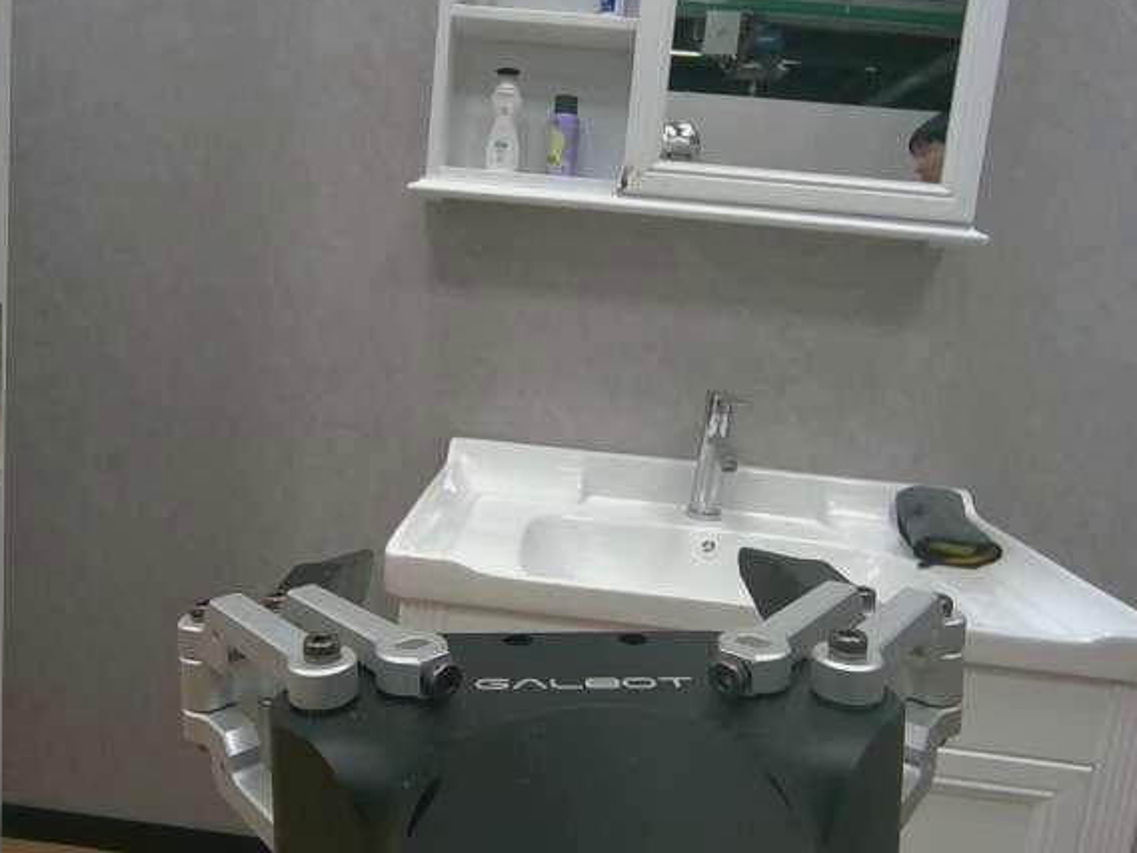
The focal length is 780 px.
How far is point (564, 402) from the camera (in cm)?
120.5
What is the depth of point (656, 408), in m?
1.19
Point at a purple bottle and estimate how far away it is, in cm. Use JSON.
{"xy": [564, 124], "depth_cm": 109.9}
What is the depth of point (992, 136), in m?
1.07
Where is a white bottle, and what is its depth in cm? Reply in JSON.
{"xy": [506, 98], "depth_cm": 107.9}
